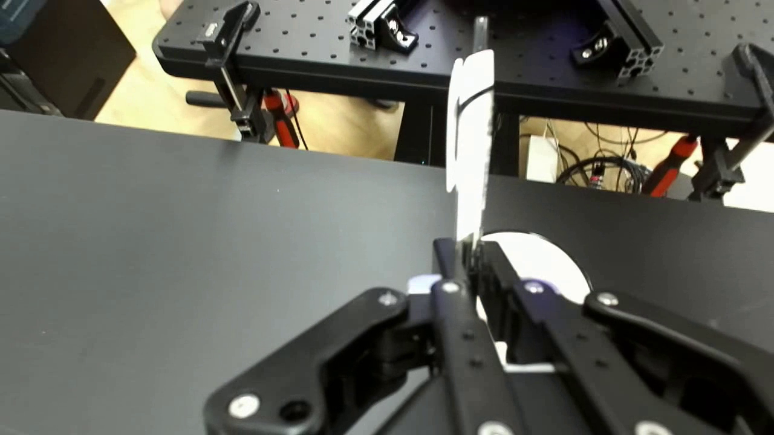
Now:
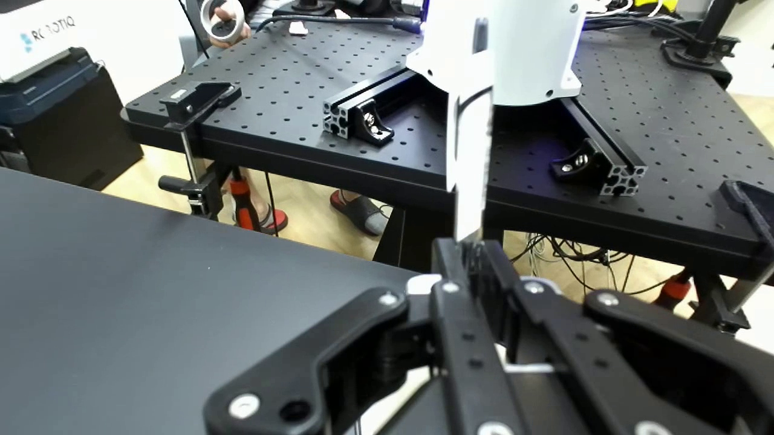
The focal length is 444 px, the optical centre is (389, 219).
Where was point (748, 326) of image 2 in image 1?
[743, 181]
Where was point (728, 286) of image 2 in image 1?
[730, 147]
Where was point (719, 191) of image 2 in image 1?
[731, 56]
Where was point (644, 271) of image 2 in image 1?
hidden
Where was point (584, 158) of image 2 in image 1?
[603, 42]
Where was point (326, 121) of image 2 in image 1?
[352, 33]
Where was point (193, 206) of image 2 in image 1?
[243, 132]
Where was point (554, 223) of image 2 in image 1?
[575, 109]
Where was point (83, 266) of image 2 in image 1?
[174, 202]
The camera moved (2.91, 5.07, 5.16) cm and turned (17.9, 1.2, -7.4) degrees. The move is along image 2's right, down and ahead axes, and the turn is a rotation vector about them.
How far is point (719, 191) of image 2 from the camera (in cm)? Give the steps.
In image 1: (731, 56)
Lens distortion: small
Corrected for the turn = (731, 56) rotated by (-17.9, -1.2, 7.4) degrees = (709, 244)
Shift in y = 244 - 191 = 53 px
Pixels from centre = 244 - 219 = 25 px
Depth = (focal length × move down - pixels from centre × move ahead) / shift = (444 × 5.07 - 25 × 5.16) / 53 = (2251.08 - 129) / 53 = 2122.08 / 53 = 40.0 cm
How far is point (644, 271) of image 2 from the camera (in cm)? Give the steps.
In image 1: hidden, so can't triangulate
Depth ≈ 140.8 cm
